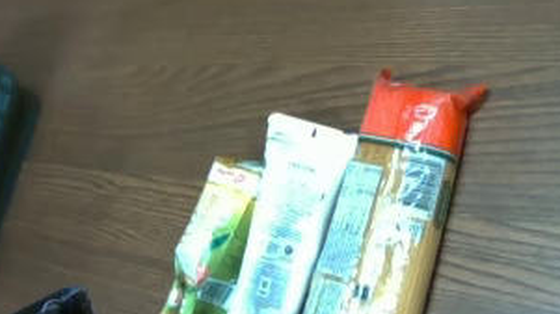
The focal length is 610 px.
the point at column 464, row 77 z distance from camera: 45cm
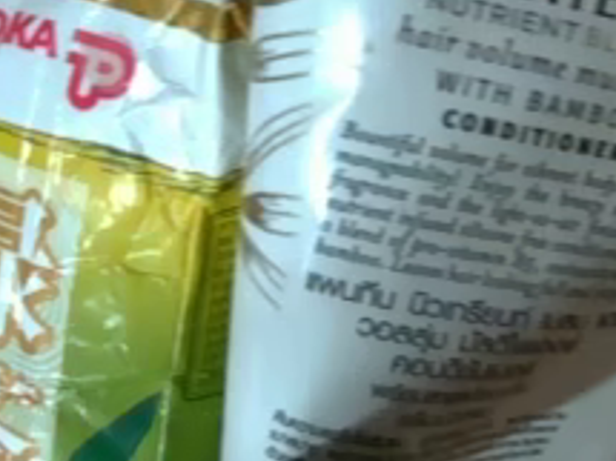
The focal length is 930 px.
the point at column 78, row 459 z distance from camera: 13cm
